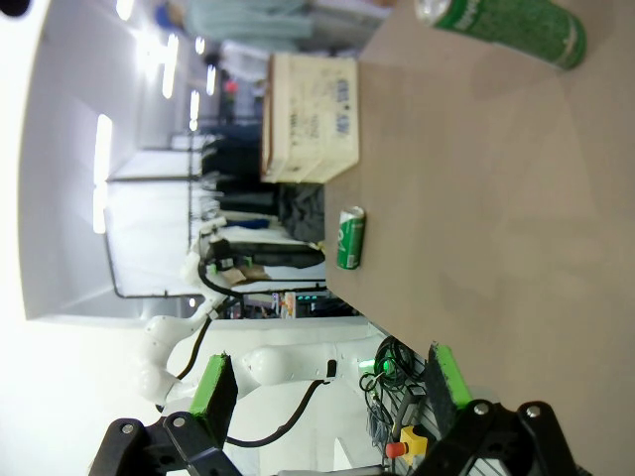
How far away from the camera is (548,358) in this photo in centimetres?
26.1

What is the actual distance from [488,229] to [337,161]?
1.691 ft

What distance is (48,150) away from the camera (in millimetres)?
1826

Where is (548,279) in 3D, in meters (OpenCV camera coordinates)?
(0.201, 0.028, 0.268)

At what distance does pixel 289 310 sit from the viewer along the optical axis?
3144 mm

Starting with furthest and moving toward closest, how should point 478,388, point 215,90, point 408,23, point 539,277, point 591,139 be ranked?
point 215,90 → point 408,23 → point 478,388 → point 539,277 → point 591,139

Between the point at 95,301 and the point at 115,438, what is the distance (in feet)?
8.639

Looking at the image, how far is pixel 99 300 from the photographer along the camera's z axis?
2252 millimetres

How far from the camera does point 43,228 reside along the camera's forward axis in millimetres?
1771

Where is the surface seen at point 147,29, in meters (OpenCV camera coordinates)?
(-1.675, -2.137, 2.805)

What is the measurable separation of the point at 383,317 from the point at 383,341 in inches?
11.52

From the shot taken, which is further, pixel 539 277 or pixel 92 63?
pixel 92 63

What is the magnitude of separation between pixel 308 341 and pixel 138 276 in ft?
4.150

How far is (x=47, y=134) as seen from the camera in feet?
5.928

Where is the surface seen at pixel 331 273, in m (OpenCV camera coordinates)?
(0.042, 0.080, 1.087)

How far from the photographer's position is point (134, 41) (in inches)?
108.63

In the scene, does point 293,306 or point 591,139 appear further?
point 293,306

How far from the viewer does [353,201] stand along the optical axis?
86.2cm

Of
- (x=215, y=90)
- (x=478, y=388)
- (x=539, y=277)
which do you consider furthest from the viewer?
(x=215, y=90)

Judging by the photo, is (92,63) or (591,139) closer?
(591,139)

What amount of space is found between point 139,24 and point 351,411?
12.462 ft

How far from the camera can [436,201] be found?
0.472 meters

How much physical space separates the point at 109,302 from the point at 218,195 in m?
1.240
